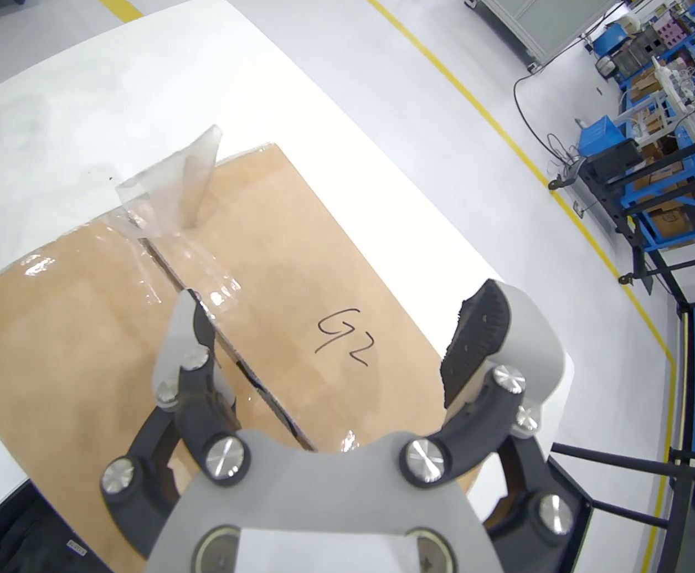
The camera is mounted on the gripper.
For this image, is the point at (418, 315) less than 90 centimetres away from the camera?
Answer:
Yes
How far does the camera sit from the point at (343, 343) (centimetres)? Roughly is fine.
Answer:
20
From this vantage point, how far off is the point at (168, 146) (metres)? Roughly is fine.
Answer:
0.32
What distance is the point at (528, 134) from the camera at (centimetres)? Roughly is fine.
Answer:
203
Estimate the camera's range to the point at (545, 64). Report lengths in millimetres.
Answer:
2308
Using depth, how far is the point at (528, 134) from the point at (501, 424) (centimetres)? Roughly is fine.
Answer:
268
